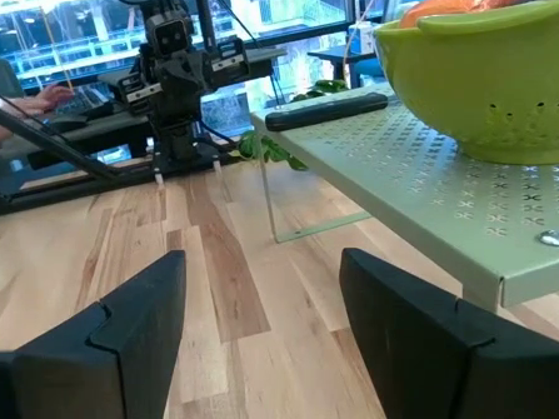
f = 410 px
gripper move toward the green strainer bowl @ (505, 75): right by 4 in; up by 2 in; forward by 2 in
